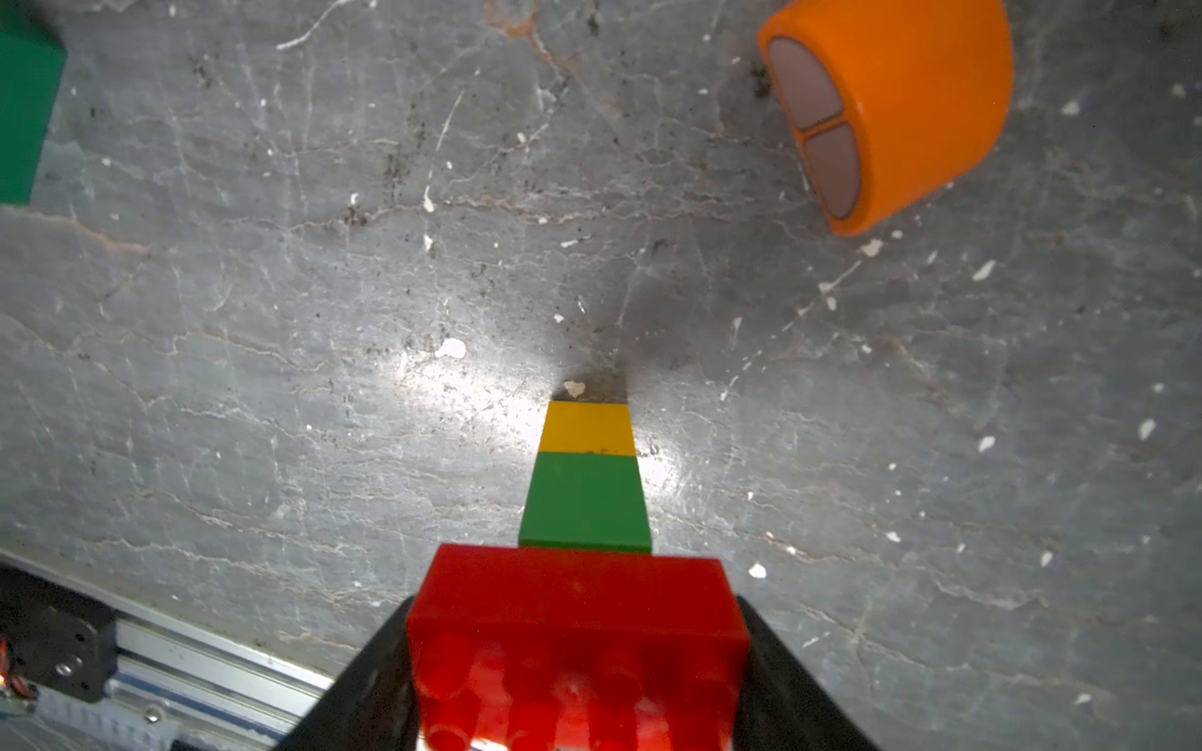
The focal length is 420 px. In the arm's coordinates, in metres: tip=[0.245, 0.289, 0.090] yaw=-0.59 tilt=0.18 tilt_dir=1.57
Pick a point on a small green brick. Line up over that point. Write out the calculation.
Small green brick: pixel (586, 507)
Spot straight below the gripper: (581, 616)
Error right in the image ≈ -0.001 m
Error up in the image ≈ 0.014 m
Image right, in the arm's axes = (cos(yaw), sin(yaw)) = (cos(-0.59), sin(-0.59)) = (0.831, -0.556)
Image up, in the arm's axes = (-sin(yaw), cos(yaw)) = (0.556, 0.831)
Move = error right × image right + error up × image up = -0.001 × (0.831, -0.556) + 0.014 × (0.556, 0.831) = (0.007, 0.012) m
Target = tip + move = (0.245, 0.289) + (0.007, 0.012) = (0.252, 0.301) m
Distance to move = √(0.007² + 0.012²) = 0.014 m
Lined up already (within 0.02 m)? 0.014 < 0.02, so yes
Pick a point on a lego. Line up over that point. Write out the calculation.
Lego: pixel (570, 648)
Spot straight below the gripper: (581, 616)
Error right in the image ≈ 0.000 m
Error up in the image ≈ 0.009 m (measured in the arm's xy plane; from this camera angle, the point appears below the landing spot)
Image right, in the arm's axes = (cos(yaw), sin(yaw)) = (cos(-0.59), sin(-0.59)) = (0.831, -0.556)
Image up, in the arm's axes = (-sin(yaw), cos(yaw)) = (0.556, 0.831)
Move = error right × image right + error up × image up = 0.000 × (0.831, -0.556) + 0.009 × (0.556, 0.831) = (0.005, 0.007) m
Target = tip + move = (0.245, 0.289) + (0.005, 0.007) = (0.250, 0.296) m
Distance to move = √(0.005² + 0.007²) = 0.009 m
Lined up already (within 0.02 m)? 0.009 < 0.02, so yes
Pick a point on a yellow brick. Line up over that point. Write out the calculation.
Yellow brick: pixel (582, 429)
Spot straight below the gripper: (581, 616)
Error right in the image ≈ -0.006 m
Error up in the image ≈ 0.016 m
Image right, in the arm's axes = (cos(yaw), sin(yaw)) = (cos(-0.59), sin(-0.59)) = (0.831, -0.556)
Image up, in the arm's axes = (-sin(yaw), cos(yaw)) = (0.556, 0.831)
Move = error right × image right + error up × image up = -0.006 × (0.831, -0.556) + 0.016 × (0.556, 0.831) = (0.004, 0.017) m
Target = tip + move = (0.245, 0.289) + (0.004, 0.017) = (0.249, 0.306) m
Distance to move = √(0.004² + 0.017²) = 0.017 m
Lined up already (within 0.02 m)? 0.017 < 0.02, so yes
